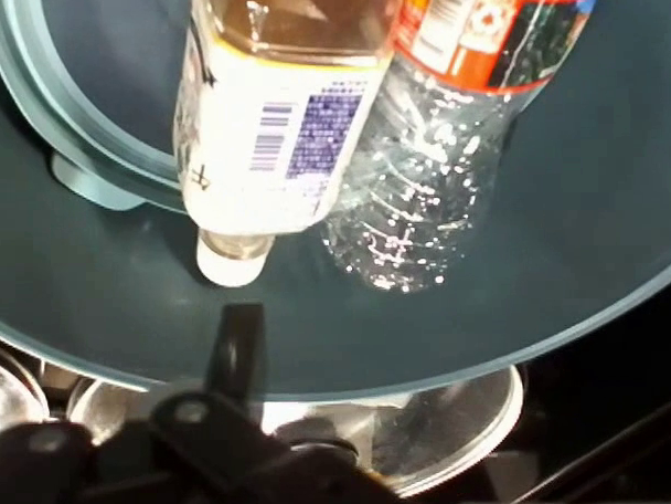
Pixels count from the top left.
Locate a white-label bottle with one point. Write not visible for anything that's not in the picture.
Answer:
(278, 100)
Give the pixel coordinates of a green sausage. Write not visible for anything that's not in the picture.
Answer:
not visible
